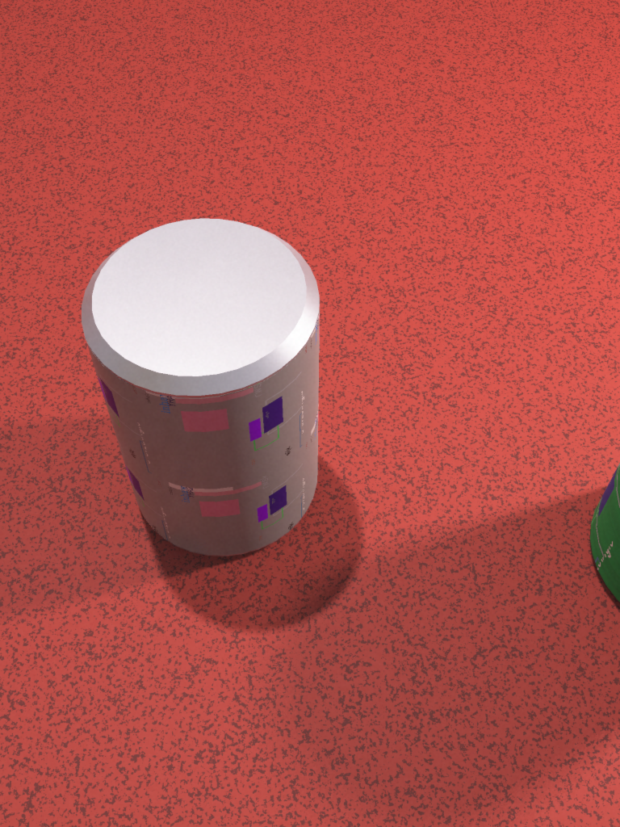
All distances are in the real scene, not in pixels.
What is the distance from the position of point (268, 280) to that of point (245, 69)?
30.0 cm

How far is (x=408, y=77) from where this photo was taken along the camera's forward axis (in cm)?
52.5

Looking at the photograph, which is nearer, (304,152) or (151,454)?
(151,454)

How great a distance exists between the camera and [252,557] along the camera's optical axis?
1.130 feet

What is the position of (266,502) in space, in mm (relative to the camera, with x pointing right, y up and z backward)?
(-15, -32, -317)

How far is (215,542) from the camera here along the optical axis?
1.086ft

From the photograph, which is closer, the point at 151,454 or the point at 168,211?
the point at 151,454

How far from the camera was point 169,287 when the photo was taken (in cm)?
27.7

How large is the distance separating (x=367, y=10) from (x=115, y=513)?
1.248ft

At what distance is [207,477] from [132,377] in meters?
0.050

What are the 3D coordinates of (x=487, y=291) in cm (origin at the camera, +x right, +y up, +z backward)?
(8.4, 5.8, -42.6)

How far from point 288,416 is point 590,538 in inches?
5.36

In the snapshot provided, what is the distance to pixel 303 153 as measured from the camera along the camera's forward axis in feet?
1.592

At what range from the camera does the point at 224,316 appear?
270 mm

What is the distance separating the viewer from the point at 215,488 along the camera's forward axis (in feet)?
0.982

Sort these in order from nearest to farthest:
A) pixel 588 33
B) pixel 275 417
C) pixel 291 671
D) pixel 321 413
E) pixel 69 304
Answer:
pixel 275 417 → pixel 291 671 → pixel 321 413 → pixel 69 304 → pixel 588 33

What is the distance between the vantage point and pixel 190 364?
0.259 metres
